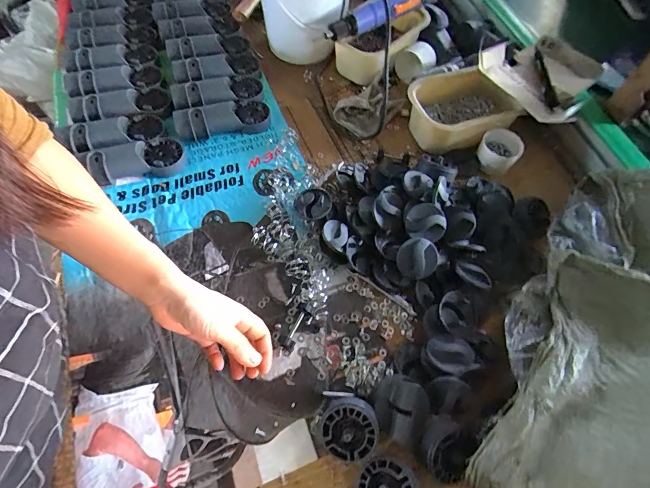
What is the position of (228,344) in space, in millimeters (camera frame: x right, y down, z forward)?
(-92, 97, 355)

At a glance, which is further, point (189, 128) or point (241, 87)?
point (241, 87)

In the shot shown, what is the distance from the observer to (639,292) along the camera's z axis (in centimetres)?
43.8

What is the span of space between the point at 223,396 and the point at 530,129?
62.0 centimetres

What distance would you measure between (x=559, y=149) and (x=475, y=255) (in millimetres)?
254

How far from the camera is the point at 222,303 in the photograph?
37.1cm

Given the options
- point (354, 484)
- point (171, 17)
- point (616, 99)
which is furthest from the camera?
point (171, 17)

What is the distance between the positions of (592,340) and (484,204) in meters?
0.248

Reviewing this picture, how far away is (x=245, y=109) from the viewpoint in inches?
25.78

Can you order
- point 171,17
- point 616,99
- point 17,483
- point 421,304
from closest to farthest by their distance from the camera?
point 17,483 → point 421,304 → point 616,99 → point 171,17

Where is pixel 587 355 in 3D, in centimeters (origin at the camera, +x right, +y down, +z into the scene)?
(28.4, 12.1, 40.0)

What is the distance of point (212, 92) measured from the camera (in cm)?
65.8

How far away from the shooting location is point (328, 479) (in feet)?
1.360

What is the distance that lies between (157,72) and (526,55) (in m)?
0.695

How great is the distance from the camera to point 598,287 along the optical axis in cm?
45.6

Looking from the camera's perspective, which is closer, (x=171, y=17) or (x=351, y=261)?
(x=351, y=261)

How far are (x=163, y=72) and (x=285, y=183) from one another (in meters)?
0.351

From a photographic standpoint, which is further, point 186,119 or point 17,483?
point 186,119

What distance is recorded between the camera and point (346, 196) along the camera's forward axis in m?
0.594

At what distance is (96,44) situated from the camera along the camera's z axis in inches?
27.73

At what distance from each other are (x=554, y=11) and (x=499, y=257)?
72.2cm

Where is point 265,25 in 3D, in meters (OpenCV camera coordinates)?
(-0.121, -0.441, 0.748)

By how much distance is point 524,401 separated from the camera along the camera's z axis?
0.368 meters
